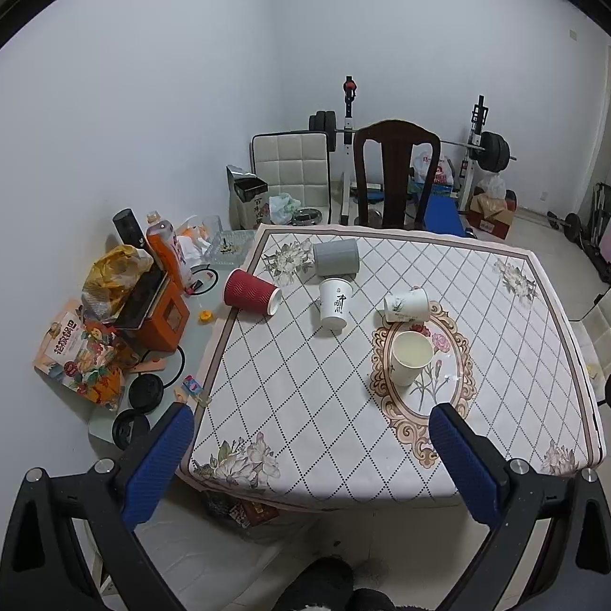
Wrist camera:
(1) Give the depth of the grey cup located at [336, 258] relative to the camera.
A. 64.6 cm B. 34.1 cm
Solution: A. 64.6 cm
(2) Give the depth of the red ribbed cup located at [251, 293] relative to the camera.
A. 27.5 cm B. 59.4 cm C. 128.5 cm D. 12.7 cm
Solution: B. 59.4 cm
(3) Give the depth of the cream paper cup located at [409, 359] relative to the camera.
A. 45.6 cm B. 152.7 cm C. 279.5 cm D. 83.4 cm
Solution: A. 45.6 cm
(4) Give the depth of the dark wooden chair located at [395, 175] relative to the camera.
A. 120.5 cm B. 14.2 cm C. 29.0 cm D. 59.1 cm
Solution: A. 120.5 cm
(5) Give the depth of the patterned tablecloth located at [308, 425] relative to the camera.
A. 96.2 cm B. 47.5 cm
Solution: B. 47.5 cm
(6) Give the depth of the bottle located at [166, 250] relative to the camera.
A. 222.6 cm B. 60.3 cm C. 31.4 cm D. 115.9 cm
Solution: B. 60.3 cm
